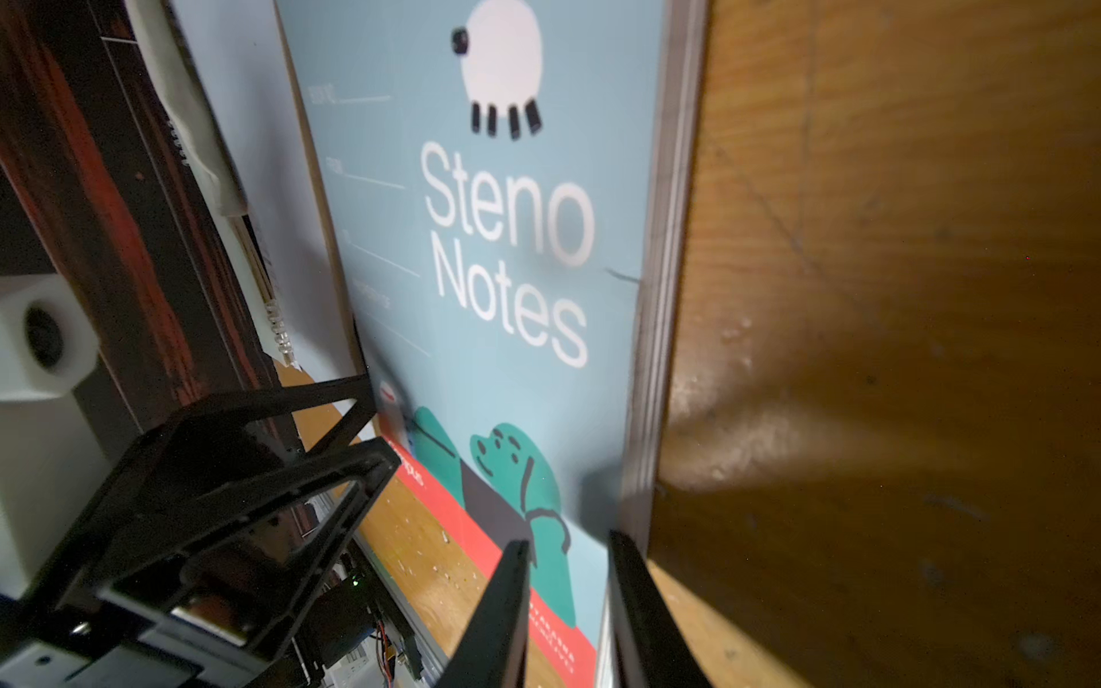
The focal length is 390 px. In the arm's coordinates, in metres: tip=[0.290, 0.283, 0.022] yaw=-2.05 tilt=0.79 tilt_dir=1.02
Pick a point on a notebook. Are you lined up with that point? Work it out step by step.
Notebook: pixel (502, 120)
Where the gripper would land if lowered straight down: (585, 535)
Gap right in the image ≈ -0.022 m
Gap up in the image ≈ 0.091 m
Image right, in the arm's axes = (cos(yaw), sin(yaw)) = (cos(-2.05), sin(-2.05)) = (-0.461, -0.887)
Image up, in the arm's axes = (-sin(yaw), cos(yaw)) = (0.887, -0.461)
Move = gap right × image right + gap up × image up = -0.022 × (-0.461, -0.887) + 0.091 × (0.887, -0.461) = (0.091, -0.022) m
Goal = tip + move = (0.290, 0.283) + (0.091, -0.022) = (0.381, 0.261) m
Distance to move = √(0.091² + (-0.022)²) = 0.094 m
Lined up (within 0.02 m)? 0.094 ≥ 0.02, so no
